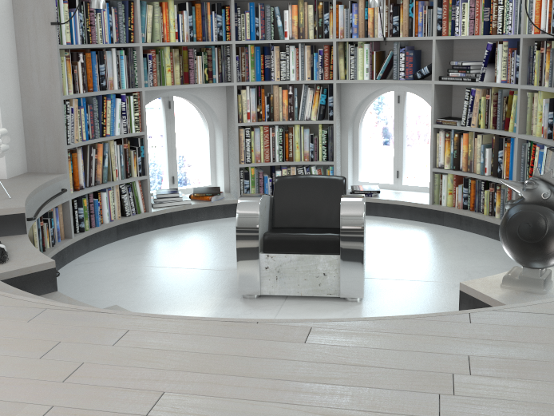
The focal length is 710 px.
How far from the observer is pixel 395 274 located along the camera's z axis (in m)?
5.09

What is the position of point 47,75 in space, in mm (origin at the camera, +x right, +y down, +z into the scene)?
(-1723, -995, 5266)

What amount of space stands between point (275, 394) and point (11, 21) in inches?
166

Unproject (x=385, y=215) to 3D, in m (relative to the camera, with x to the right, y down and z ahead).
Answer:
(1.03, 0.07, 6.68)

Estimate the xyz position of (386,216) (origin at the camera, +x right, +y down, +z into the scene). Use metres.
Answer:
(1.03, 0.08, 6.68)

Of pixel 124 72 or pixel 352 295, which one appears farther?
pixel 124 72

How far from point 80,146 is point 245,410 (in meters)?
4.15

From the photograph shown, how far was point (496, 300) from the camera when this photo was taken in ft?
10.3

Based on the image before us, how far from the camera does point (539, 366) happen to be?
6.99 ft

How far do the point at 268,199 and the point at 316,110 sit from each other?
2.00 meters

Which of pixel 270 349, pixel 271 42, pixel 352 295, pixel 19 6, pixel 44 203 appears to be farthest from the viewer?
pixel 271 42

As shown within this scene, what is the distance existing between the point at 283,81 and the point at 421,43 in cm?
131

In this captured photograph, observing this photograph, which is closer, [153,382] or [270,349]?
[153,382]

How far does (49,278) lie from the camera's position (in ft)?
12.5

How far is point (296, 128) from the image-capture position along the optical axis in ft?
22.1

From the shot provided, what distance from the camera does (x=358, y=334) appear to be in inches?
93.9

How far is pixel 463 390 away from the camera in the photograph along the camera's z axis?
2.00 metres

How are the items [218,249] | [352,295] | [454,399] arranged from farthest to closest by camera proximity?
[218,249] → [352,295] → [454,399]

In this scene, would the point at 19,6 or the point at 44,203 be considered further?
the point at 19,6

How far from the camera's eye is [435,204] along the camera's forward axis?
21.0ft

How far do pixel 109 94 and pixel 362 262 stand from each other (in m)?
2.71

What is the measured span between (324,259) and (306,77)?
2.64 metres

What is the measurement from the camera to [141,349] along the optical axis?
2.30 m
